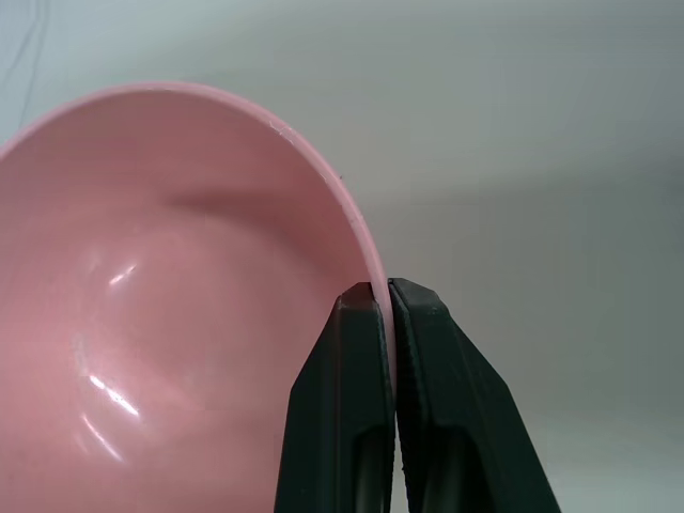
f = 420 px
Which of the two, the point at 452,353 or the point at 233,245, is further from the camera? The point at 233,245 is the more distant one.
Give me the range from the camera to the point at 223,420. (Unit: cm) Its depth is about 13.8 cm.
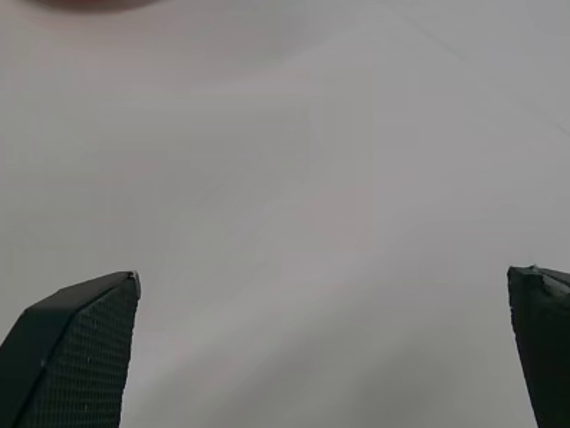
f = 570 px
Which of the two, the point at 22,345 or the point at 297,358, is further from the camera? The point at 297,358 is the more distant one.
Give me the range from the camera to the point at 552,345. (Unit: cm) Its depth is about 8.4 cm.
